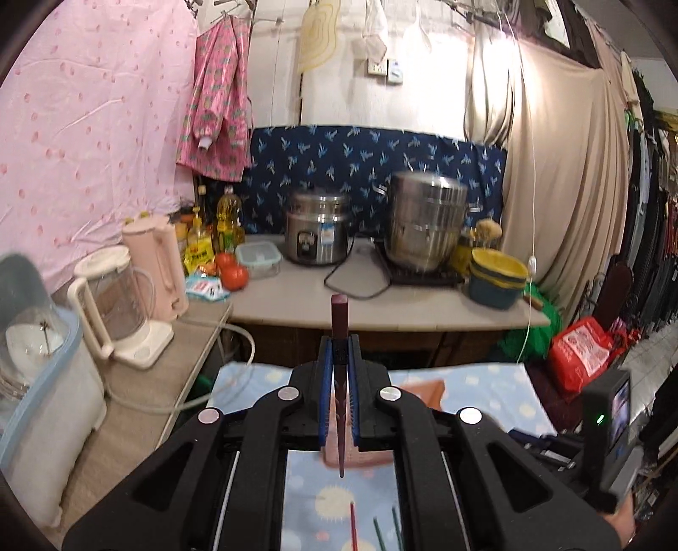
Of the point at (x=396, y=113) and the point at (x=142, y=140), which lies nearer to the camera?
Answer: The point at (x=142, y=140), I think.
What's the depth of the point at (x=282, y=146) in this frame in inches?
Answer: Somewhere near 39.4 in.
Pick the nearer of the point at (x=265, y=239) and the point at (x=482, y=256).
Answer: The point at (x=482, y=256) is closer.
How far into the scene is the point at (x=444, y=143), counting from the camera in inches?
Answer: The point at (x=444, y=143) sits about 38.8 in away.
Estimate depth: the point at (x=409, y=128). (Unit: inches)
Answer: Looks like 42.2 in.
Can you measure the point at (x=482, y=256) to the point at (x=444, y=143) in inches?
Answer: About 21.3 in.
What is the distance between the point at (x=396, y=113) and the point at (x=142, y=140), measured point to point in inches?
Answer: Best guess: 42.2 in.
